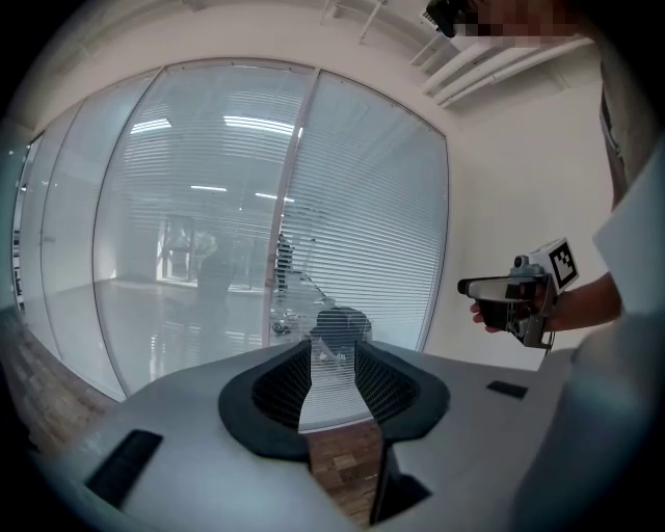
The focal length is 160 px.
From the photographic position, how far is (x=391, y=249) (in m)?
0.868

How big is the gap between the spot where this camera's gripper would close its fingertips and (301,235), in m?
0.655

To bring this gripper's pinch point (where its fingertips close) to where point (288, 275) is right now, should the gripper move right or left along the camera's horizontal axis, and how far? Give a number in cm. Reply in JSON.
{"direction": "left", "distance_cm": 21.4}

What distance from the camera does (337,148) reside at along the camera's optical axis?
0.710 metres

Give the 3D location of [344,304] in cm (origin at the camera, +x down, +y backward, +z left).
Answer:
(20.6, -81.1, -6.3)

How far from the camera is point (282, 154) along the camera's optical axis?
61.4 centimetres

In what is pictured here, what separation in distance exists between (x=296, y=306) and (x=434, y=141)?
154.4cm

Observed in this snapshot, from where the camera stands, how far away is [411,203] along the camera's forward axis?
0.882 meters

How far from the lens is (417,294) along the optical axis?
973 millimetres

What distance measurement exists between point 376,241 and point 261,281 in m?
0.616

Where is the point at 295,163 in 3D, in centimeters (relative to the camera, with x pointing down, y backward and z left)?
(-48.9, -65.9, 17.6)

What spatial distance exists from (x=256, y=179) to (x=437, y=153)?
1.303 meters

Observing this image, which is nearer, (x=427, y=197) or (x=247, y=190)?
(x=247, y=190)

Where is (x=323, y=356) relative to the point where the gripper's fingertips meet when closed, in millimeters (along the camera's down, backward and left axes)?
(450, -685, 57)

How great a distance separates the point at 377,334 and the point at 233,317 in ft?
2.607

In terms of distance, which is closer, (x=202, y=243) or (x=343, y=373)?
(x=202, y=243)

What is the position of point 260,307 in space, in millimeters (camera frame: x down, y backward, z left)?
(184, -655, 324)

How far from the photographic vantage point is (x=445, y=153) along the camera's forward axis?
953 millimetres

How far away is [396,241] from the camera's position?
2.865 feet

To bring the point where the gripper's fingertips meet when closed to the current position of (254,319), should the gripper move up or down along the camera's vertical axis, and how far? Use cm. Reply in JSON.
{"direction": "down", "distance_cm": 19.2}

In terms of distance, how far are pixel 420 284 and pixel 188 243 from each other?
1.310 m

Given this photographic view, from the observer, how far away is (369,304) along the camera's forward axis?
0.858m

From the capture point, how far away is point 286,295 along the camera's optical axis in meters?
0.715

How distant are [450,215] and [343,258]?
3.021 ft

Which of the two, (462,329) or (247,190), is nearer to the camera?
(247,190)
